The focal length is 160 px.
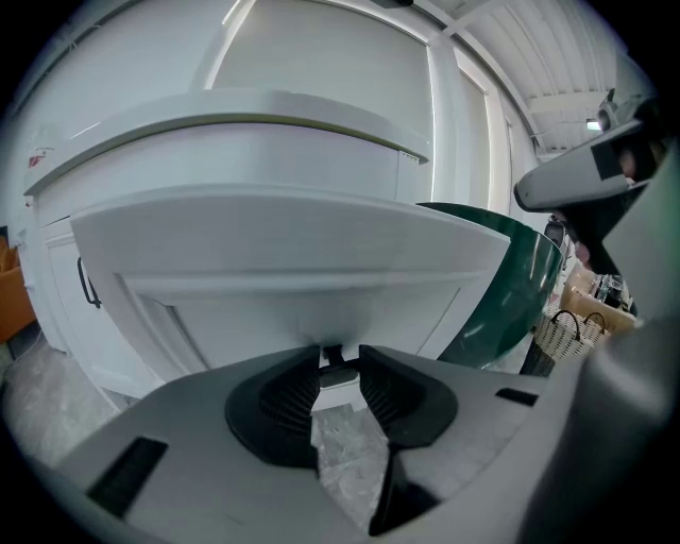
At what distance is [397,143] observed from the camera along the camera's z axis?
22.4cm

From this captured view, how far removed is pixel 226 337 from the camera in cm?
7.9

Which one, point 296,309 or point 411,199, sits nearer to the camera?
point 296,309

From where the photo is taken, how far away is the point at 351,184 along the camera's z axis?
0.749 feet

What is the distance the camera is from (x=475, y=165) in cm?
112.0

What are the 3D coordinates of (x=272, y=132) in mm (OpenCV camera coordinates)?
(-91, -187, 168)

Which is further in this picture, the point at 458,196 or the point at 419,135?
the point at 458,196

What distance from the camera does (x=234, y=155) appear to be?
0.535ft

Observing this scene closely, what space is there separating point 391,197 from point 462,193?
118.9 cm

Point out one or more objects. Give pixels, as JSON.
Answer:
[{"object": "small grey handle", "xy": [337, 360]}]

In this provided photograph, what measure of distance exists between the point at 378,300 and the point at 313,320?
0.141 feet

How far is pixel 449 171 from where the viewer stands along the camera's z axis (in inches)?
36.57

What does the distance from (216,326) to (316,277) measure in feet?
0.207

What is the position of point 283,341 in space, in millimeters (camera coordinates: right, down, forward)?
(-36, 45, 93)

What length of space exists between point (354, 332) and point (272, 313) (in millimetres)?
56

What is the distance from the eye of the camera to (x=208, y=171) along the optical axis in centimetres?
15.8

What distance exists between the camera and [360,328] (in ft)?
0.349
